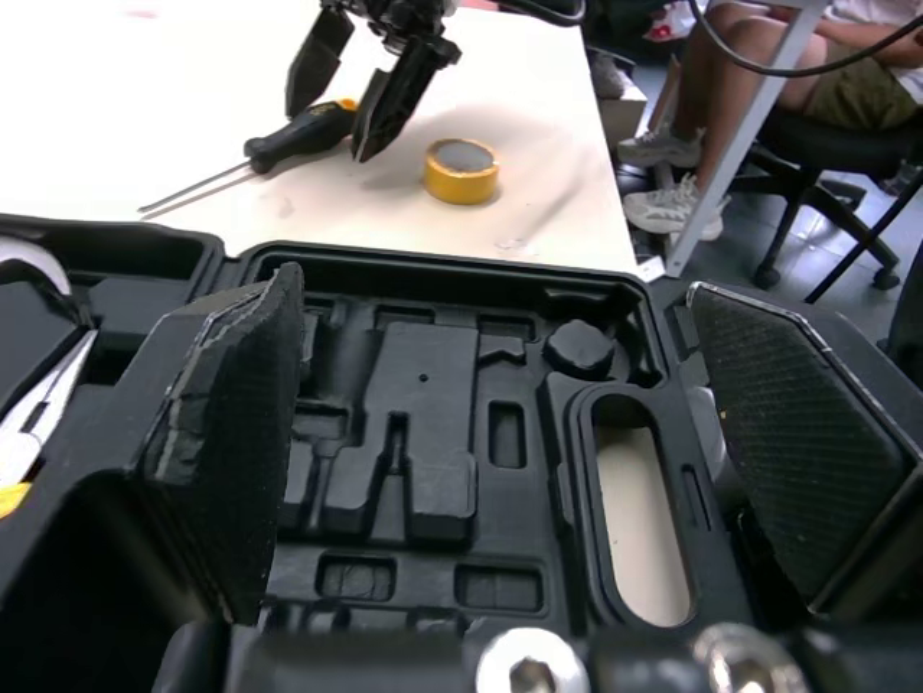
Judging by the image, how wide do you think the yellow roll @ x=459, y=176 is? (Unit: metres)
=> 0.048 m
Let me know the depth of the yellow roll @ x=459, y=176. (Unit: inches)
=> 14.1 in
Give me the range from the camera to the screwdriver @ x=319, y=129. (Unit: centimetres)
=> 37.4 cm
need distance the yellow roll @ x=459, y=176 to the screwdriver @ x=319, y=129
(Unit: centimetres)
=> 10.1 cm
